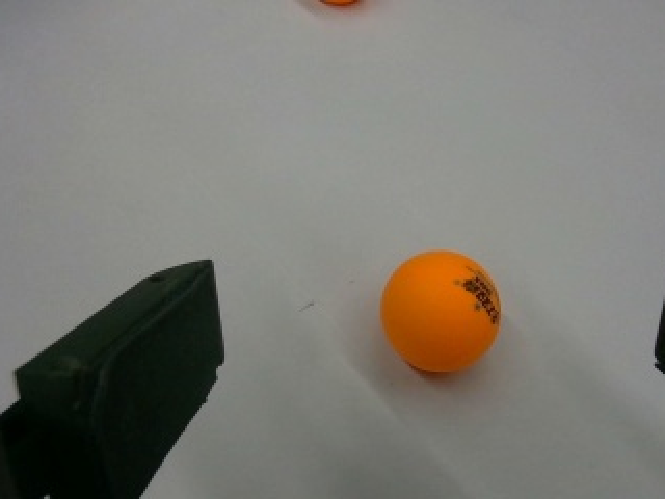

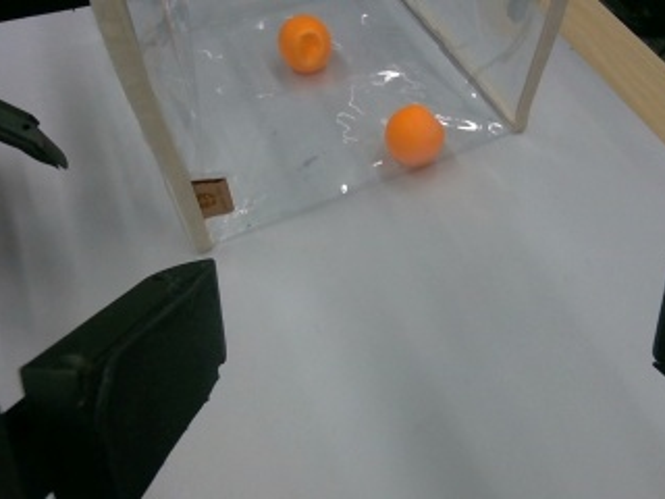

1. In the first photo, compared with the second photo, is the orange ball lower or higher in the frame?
lower
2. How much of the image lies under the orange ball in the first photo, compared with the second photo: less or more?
less
